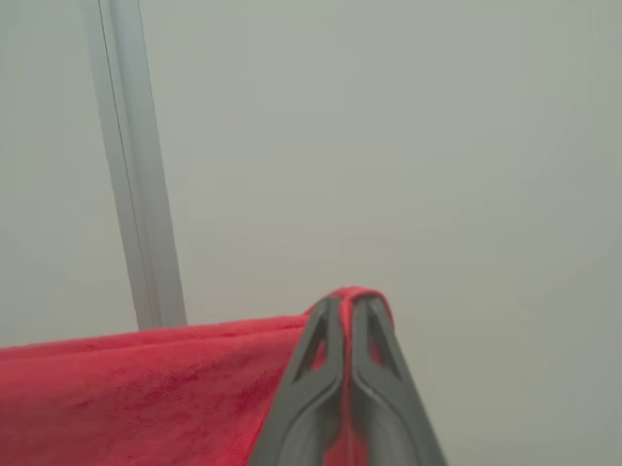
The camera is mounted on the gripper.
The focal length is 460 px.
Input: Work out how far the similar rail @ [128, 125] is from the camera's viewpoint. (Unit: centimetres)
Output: 48cm.
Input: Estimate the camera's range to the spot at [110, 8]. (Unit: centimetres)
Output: 46cm.
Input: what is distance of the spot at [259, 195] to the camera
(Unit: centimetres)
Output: 44cm.
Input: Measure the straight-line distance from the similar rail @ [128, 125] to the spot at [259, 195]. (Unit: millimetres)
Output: 153mm.
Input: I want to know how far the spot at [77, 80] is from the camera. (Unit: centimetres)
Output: 48cm.
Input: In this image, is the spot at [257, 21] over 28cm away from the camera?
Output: Yes.
